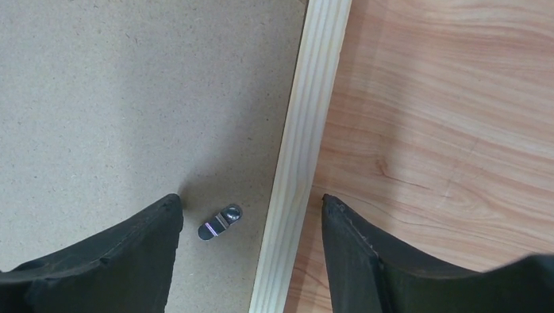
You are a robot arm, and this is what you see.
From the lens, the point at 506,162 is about 14 cm away.
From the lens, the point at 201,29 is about 13 cm away.
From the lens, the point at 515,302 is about 4 cm away.
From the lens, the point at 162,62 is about 14 cm away.
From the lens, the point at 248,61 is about 14 cm away.
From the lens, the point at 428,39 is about 13 cm away.
